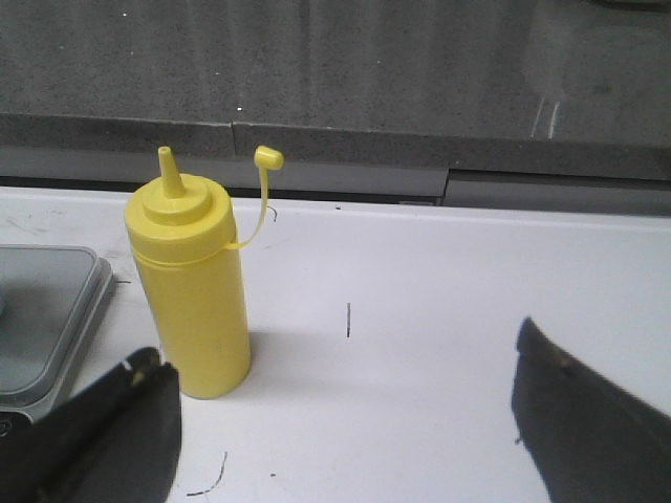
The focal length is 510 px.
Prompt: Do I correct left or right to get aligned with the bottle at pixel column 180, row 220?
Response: left

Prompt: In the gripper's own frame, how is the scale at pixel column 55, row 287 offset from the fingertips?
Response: 22.7 cm left; 11.1 cm down; 27.7 cm forward

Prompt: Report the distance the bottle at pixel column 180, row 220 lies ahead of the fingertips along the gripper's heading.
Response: 17.3 cm

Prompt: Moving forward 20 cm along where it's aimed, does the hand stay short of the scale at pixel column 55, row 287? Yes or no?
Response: yes

